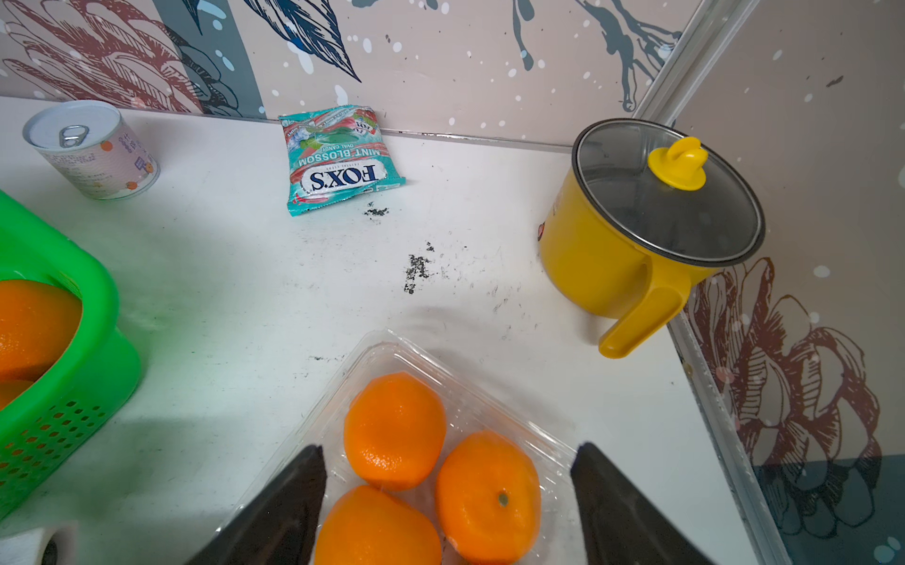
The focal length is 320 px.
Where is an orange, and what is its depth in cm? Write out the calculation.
Pixel: (394, 432)
Opposite edges: (350, 405), (438, 458)
Size in pixels = √((438 − 350)² + (458 − 405)²) = 103 px
Physical size ≈ 6.9 cm
Distance from the camera = focal length × physical size ÷ size in pixels = 320 × 6.9 ÷ 103 = 21.4 cm
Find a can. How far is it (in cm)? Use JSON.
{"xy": [80, 134], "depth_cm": 30.7}
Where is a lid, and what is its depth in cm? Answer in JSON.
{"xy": [699, 222], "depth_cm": 25.6}
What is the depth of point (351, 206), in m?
0.384
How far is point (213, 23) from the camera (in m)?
0.387
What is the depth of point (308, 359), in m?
0.288
